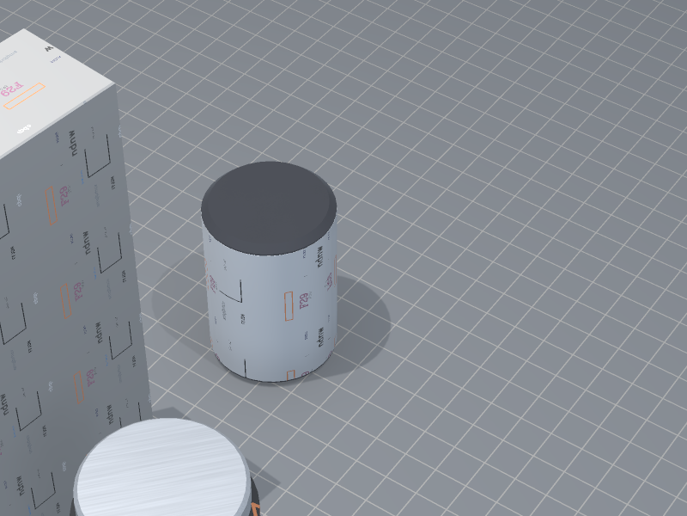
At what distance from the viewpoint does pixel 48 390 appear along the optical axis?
862 mm

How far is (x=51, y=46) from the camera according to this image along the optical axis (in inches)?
31.79

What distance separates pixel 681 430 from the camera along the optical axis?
101.2 cm

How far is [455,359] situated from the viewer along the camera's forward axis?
1.050 meters

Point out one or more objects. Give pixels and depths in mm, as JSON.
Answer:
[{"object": "can", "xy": [270, 270], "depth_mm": 969}]

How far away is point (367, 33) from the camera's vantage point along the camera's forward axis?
126.9 centimetres

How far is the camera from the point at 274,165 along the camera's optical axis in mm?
1005

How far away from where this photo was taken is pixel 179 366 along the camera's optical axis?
1046 mm

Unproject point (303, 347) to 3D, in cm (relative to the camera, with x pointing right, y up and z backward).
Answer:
(-2.2, -5.0, -101.8)

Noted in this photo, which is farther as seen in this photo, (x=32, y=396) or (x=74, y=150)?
(x=32, y=396)

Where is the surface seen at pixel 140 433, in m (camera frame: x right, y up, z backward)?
(-0.095, -0.082, -0.848)

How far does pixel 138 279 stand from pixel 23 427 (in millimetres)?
248

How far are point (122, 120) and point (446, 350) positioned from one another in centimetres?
29.2

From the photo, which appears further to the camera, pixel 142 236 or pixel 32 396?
pixel 142 236

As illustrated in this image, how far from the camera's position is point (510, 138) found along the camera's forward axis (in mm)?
1189

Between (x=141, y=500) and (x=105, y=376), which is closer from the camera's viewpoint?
(x=141, y=500)

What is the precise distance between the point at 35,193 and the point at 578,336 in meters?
0.396

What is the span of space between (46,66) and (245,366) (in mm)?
282
